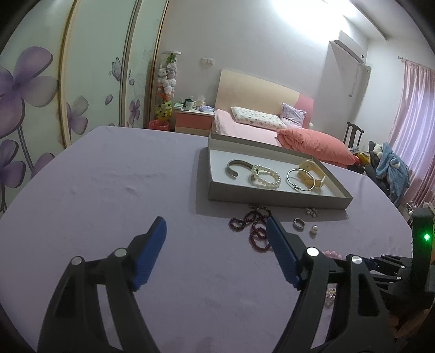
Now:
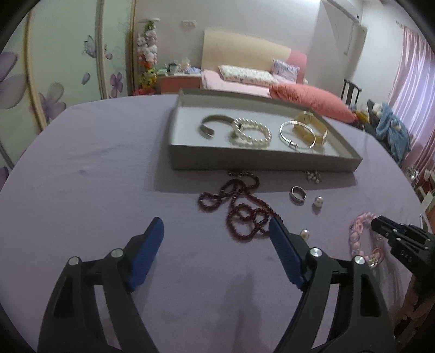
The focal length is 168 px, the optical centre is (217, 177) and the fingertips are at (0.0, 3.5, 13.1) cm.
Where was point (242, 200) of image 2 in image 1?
[259, 225]
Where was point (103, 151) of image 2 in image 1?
[146, 176]
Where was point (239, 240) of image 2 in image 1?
[258, 251]
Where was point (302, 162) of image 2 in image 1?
[303, 201]
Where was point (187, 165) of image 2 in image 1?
[220, 197]
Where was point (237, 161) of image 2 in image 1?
[255, 198]
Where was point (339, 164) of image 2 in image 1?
[333, 203]
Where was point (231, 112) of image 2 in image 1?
[249, 157]
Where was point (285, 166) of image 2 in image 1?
[290, 203]
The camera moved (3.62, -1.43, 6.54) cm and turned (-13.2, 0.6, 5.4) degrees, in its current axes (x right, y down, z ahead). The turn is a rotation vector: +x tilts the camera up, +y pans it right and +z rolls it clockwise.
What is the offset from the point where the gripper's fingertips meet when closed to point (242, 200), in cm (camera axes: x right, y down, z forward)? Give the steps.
Match in image 1: (259, 225)
Lens distortion: too large to triangulate
Depth ~ 17.4 cm
Right of the camera = (x - centre x) * depth / focal length = (242 - 217) * 17.4 / 168 = 2.6 cm
Down from the camera = (y - centre y) * depth / focal length = (200 - 177) * 17.4 / 168 = 2.4 cm
Offset = (right, down, depth) - fingertips = (2.6, 2.4, 17.4) - (0.0, 3.5, 13.1) = (2.6, -1.1, 4.3) cm
Would closing now pinch that exact spot? no
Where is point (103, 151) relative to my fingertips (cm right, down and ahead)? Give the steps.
Match in image 1: (146, 176)
Lens distortion: too large to triangulate
Depth ~ 19.8 cm
Right of the camera ~ -16.3 cm
Down from the camera ~ -3.7 cm
Offset = (right, down, depth) - fingertips = (-16.3, -3.7, 19.8) - (0.0, 3.5, 13.1) = (-16.3, -7.2, 6.7) cm
Would closing now pinch that exact spot? no
